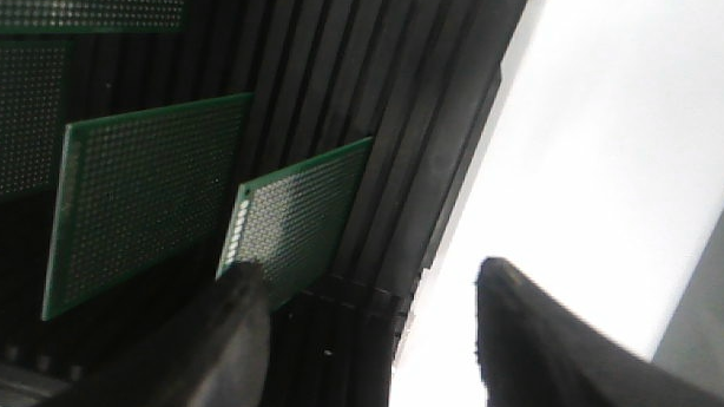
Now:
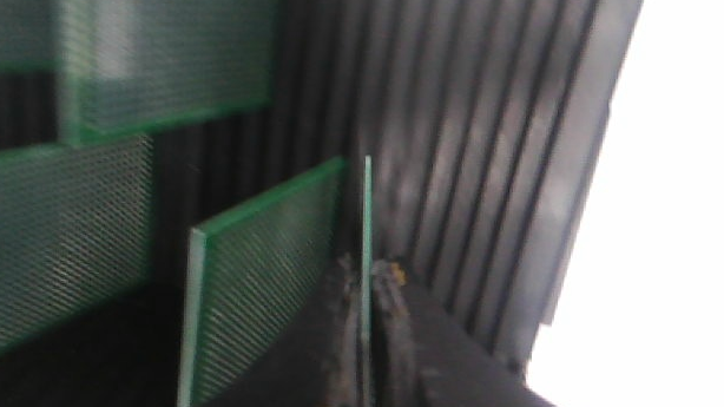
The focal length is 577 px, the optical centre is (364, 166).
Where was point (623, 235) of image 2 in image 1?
[508, 201]
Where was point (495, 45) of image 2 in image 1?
[397, 2]
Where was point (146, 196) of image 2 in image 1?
[58, 106]
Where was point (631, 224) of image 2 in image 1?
[516, 192]
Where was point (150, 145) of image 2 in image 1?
[65, 57]
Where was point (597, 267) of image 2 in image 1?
[482, 228]
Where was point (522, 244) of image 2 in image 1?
[407, 194]
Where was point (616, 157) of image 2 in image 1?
[509, 127]
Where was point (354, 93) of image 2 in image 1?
[263, 32]
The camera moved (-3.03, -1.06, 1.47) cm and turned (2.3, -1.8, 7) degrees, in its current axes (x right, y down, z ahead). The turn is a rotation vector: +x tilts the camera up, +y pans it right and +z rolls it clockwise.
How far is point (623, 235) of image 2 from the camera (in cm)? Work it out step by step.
In image 1: (508, 201)
Lens distortion: small
Corrected for the turn = (508, 201) rotated by (-2.3, 1.8, -7) degrees = (532, 206)
Shift in x = 532 - 623 = -91 px
Pixels from centre = 532 - 364 = 168 px
Depth = (focal length * move right - pixels from centre * move ahead) / shift = (577 * (-3.03) - 168 * 1.47) / (-91) = (-1748.31 - 246.96) / (-91) = -1995.27 / (-91) = 21.9 cm
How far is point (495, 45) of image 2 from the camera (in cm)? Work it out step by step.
In image 1: (397, 2)
Lens distortion: small
Corrected for the turn = (397, 2) rotated by (-2.3, 1.8, -7) degrees = (396, 23)
Shift in x = 396 - 495 = -99 px
Pixels from centre = 396 - 364 = 32 px
Depth = (focal length * move right - pixels from centre * move ahead) / shift = (577 * (-3.03) - 32 * 1.47) / (-99) = (-1748.31 - 47.04) / (-99) = -1795.35 / (-99) = 18.1 cm
